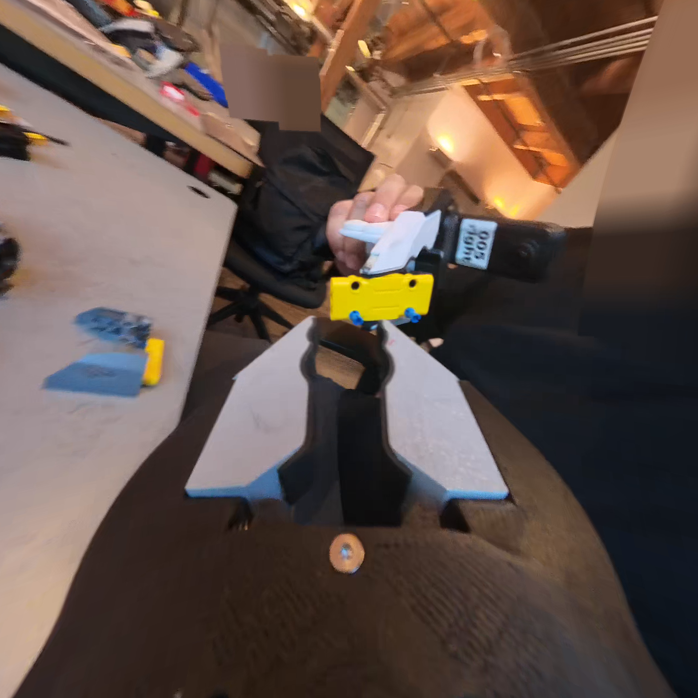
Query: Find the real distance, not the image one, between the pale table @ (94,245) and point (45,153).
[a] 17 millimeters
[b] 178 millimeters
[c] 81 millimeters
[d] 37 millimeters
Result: b
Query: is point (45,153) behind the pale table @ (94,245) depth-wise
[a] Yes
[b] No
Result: a
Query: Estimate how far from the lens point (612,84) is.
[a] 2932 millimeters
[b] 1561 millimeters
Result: a
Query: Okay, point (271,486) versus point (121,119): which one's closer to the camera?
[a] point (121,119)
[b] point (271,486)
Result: b
